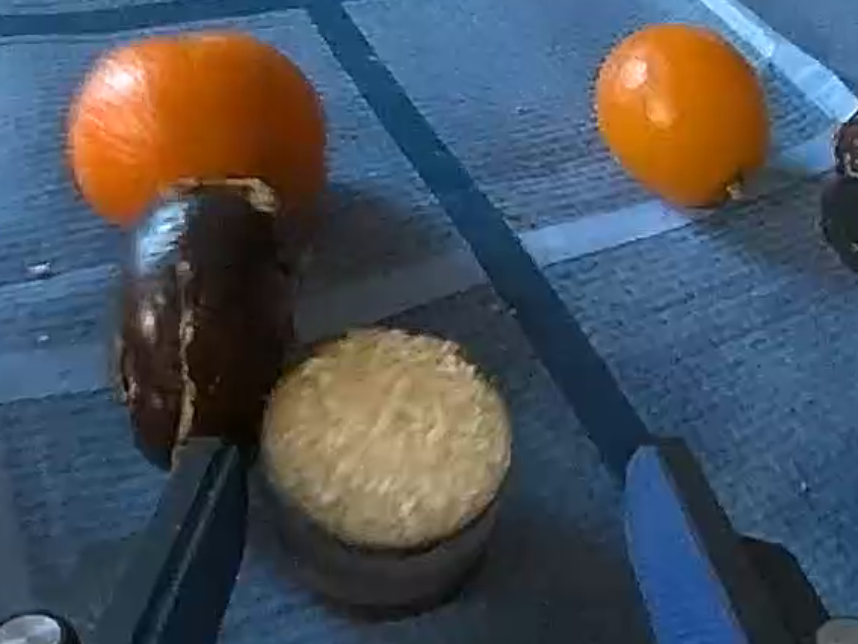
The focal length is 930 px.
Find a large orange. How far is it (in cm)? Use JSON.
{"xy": [163, 114], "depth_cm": 15.2}
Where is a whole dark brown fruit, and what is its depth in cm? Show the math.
Position in the image: (206, 298)
Edge pixels: (118, 324), (292, 324)
Span in the image = 292 - 118 = 174 px
True span ≈ 2.4 cm
Distance from the camera = focal length × true span / span in the image = 930 × 2.4 / 174 = 12.8 cm
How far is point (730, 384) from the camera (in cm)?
16.3
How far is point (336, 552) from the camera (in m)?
0.11
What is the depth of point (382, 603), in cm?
12.3
